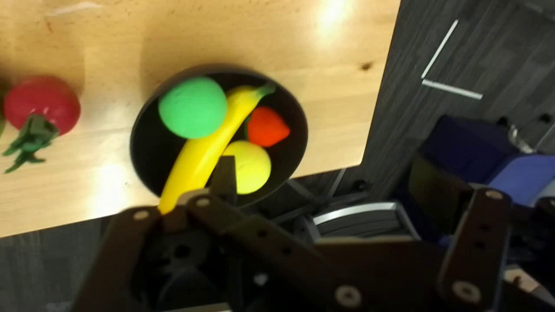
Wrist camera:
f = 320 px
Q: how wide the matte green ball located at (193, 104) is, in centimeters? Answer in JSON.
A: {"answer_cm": 5.8}
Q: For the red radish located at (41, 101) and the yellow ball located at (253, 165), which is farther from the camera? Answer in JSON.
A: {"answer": "yellow ball"}
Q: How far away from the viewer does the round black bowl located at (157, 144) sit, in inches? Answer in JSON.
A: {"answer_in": 12.9}
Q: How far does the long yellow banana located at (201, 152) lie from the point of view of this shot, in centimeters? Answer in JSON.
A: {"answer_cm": 31.6}
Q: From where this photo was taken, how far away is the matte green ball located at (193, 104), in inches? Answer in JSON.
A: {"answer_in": 10.5}
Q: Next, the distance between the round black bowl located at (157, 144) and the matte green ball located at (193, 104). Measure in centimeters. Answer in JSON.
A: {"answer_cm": 8.8}
